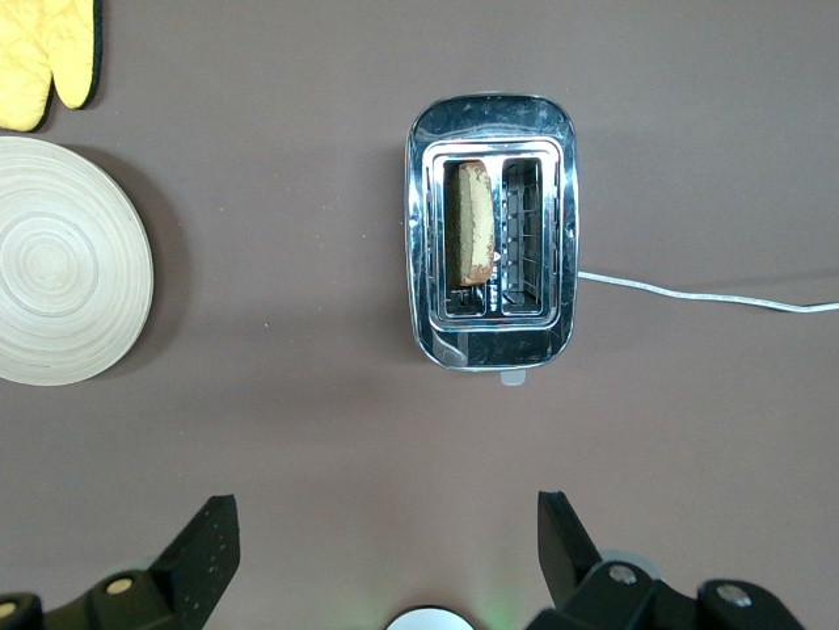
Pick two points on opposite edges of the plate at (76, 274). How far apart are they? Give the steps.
Physical size: about 28.1 cm
Edge pixels: (76, 154), (76, 381)
Size in pixels = 381 - 154 = 227 px
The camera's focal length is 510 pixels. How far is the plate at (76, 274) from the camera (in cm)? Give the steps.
Distance = focal length * physical size / size in pixels = 510 * 28.1 / 227 = 63.1 cm
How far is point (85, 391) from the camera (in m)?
0.684
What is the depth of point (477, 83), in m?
0.600
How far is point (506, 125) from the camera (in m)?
0.434
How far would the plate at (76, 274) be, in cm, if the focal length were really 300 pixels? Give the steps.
Distance = focal length * physical size / size in pixels = 300 * 28.1 / 227 = 37.1 cm
